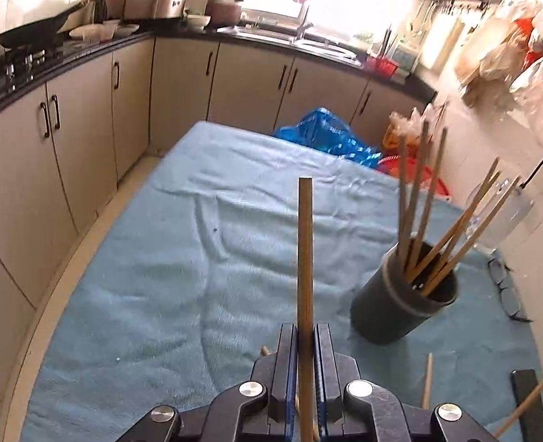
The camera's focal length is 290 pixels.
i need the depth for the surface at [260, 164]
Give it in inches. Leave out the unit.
19.0

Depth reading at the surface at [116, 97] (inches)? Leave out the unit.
42.3

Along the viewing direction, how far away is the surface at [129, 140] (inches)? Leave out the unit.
52.9

